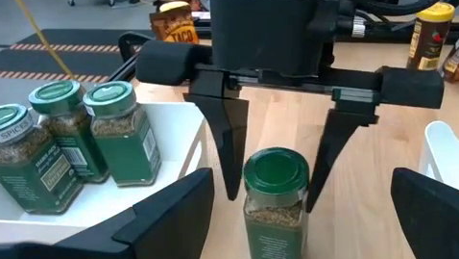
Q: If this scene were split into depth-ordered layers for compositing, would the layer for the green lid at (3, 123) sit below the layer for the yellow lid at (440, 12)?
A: no
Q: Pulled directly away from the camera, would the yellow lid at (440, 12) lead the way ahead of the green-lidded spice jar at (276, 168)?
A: yes
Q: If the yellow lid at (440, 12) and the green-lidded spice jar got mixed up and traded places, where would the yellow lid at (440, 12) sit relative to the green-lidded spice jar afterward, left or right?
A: left
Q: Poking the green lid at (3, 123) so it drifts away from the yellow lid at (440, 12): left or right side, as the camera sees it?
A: right
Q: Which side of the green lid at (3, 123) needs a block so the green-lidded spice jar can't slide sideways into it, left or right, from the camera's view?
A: right
